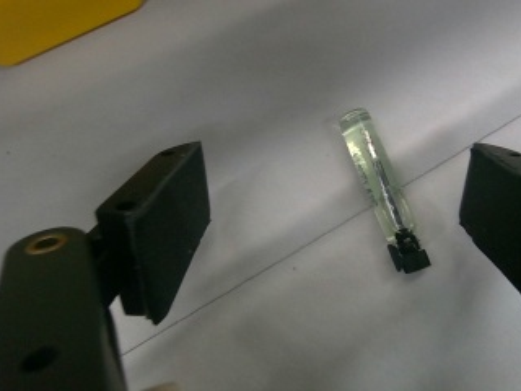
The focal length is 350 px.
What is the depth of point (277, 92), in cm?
12.1
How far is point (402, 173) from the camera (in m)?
0.114
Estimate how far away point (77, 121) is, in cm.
11.8
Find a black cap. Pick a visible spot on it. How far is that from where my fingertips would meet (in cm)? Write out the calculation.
Where the fingertips would meet: pixel (328, 180), depth ≈ 10.8 cm
Black cap: pixel (409, 254), depth ≈ 10.1 cm
Ahead = object depth − fingertip depth = 10.1 − 10.8 = -0.7 cm
Right of the fingertips ≈ 2.3 cm
Down from the fingertips ≈ 2.2 cm
Total distance = √(ahead² + right² + down²) = √((-0.7)² + 2.3² + 2.2²) = 3.3 cm
